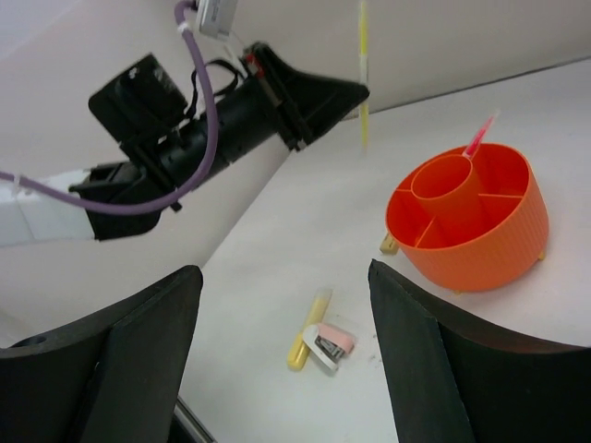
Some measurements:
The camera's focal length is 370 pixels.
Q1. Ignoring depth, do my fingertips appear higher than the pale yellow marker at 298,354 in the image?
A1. yes

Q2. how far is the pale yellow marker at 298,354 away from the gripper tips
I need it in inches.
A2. 13.7 inches

